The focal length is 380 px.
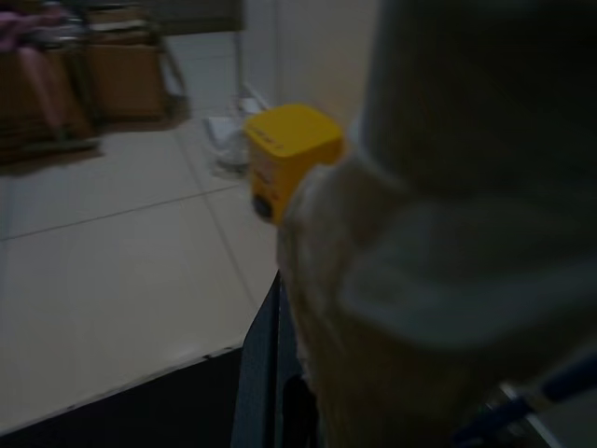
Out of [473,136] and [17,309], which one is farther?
[17,309]

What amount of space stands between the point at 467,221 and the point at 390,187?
0.062 ft

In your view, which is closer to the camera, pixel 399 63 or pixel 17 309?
pixel 399 63

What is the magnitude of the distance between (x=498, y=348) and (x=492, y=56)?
0.179 feet

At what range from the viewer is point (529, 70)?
0.219 ft

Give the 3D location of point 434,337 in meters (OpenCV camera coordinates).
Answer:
(0.025, 0.021, 0.069)

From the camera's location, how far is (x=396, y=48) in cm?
8.1

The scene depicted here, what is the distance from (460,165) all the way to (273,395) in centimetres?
6.2

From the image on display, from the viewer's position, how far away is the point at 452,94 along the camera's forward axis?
0.075 meters

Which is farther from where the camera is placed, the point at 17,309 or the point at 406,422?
the point at 17,309

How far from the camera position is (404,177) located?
0.085m

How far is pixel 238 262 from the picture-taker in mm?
968

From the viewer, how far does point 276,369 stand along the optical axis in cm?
7.5

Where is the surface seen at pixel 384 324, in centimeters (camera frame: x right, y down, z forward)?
(1.6, 1.9, 6.9)

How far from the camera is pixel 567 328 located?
0.072 m

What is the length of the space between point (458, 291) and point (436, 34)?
2.01 inches

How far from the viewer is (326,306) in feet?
0.250

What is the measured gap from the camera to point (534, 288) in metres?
0.076

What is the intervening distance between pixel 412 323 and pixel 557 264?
3.4 centimetres

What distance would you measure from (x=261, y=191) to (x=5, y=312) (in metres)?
0.654

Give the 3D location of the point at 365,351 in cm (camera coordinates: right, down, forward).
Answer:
(1.2, 2.4, 6.8)
